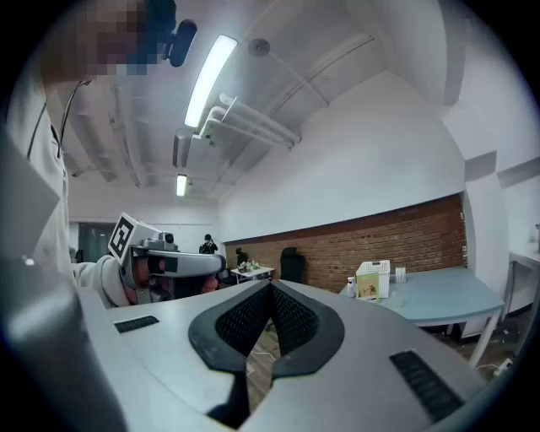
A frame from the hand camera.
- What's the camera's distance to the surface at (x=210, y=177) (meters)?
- approximately 3.2 m
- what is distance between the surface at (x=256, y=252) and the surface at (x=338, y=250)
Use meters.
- approximately 1.9 m
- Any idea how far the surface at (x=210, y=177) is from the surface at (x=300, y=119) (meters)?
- approximately 2.6 m
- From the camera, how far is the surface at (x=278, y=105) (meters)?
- approximately 1.5 m
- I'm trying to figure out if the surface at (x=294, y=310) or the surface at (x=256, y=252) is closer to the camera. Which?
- the surface at (x=294, y=310)
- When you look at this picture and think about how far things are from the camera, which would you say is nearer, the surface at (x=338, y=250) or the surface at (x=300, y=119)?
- the surface at (x=338, y=250)
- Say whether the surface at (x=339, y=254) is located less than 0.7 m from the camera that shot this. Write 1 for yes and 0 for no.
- 0
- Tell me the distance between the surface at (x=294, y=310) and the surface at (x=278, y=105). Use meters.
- approximately 2.3 m
